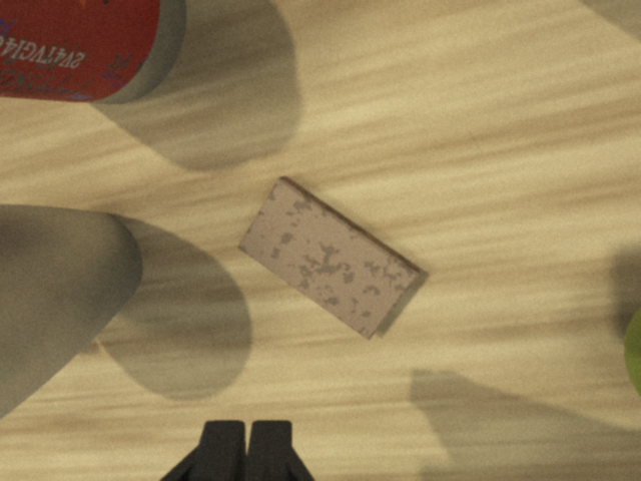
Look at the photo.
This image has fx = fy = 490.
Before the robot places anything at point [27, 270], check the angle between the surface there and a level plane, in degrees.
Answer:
84
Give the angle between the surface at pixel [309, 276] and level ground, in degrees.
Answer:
0
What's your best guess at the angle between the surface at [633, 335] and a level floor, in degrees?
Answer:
87
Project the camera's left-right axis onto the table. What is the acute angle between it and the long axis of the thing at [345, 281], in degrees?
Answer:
32
